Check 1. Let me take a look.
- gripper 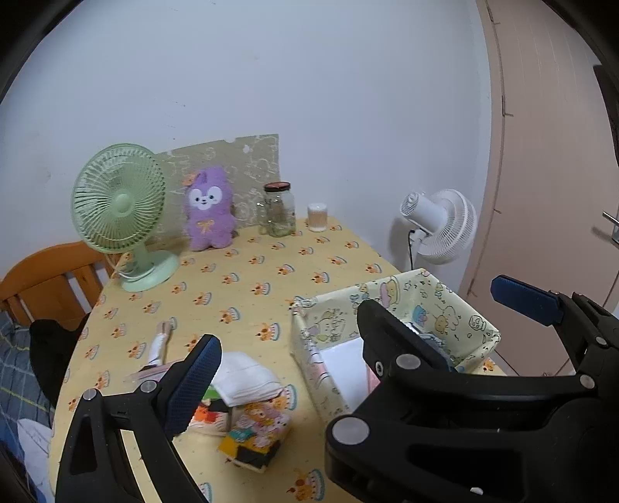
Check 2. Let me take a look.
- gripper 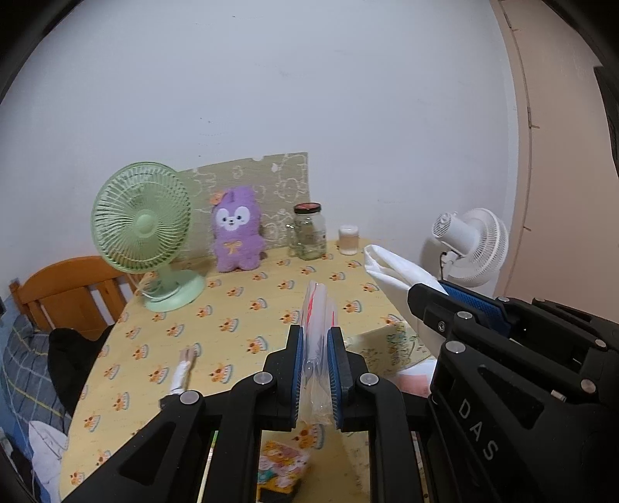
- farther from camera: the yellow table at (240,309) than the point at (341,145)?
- No
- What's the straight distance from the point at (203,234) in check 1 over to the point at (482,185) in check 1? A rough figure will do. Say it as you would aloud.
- One hundred twenty-nine centimetres
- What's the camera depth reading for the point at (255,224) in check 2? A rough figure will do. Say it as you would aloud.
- Sixty centimetres
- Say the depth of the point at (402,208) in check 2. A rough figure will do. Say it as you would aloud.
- Seventy-seven centimetres
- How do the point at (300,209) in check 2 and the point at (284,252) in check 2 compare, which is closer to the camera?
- The point at (300,209) in check 2
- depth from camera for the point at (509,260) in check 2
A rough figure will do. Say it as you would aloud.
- Ninety-four centimetres
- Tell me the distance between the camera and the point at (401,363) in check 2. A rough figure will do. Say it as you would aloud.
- Twenty-seven centimetres
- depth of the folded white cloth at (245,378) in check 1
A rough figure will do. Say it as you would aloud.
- Twenty-four centimetres
